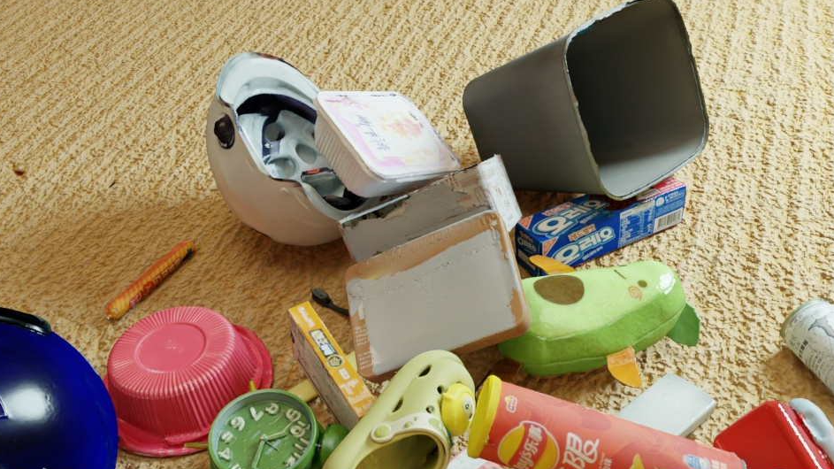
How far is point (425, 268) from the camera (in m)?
0.78
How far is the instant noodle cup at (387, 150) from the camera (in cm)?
96.1
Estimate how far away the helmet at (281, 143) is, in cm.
102.2
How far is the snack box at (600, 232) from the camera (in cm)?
96.1
